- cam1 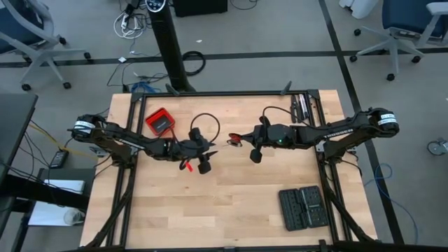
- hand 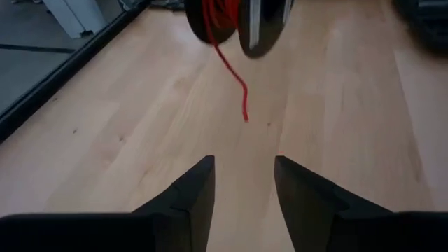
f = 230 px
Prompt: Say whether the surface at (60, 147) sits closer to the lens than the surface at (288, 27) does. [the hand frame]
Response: Yep

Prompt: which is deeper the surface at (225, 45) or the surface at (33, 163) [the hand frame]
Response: The surface at (225, 45)

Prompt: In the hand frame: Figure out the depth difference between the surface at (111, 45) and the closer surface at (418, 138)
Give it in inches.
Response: 7.8 inches

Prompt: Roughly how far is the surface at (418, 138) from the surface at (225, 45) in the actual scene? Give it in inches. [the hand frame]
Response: 11.1 inches

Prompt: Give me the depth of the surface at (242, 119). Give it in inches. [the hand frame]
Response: 10.4 inches

